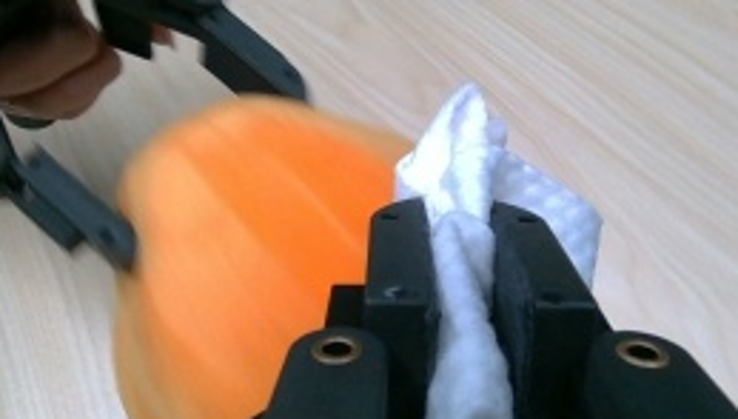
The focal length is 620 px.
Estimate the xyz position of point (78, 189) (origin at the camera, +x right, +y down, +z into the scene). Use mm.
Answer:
(-70, -5, 153)

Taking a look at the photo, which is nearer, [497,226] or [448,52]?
[497,226]

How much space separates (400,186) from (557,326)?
54 millimetres

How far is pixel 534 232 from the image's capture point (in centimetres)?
9.0

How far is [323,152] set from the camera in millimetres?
131

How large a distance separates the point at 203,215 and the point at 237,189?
1.2cm

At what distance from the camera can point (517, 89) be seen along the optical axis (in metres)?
0.31

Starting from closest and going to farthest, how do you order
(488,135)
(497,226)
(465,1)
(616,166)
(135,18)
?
1. (497,226)
2. (488,135)
3. (135,18)
4. (616,166)
5. (465,1)

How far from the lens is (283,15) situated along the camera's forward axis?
0.37 metres

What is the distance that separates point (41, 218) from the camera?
0.509 ft

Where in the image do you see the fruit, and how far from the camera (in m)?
(229, 249), 0.125 m

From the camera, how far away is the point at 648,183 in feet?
0.87

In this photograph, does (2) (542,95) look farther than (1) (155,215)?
Yes

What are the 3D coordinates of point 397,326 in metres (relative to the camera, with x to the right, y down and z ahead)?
(0.003, 0.014, 0.073)

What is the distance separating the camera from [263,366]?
4.18 inches

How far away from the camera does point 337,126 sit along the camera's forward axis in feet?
0.46

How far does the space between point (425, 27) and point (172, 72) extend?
0.14 meters

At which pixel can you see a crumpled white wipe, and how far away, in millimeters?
(471, 175), 109 millimeters

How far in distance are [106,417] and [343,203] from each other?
0.15 meters
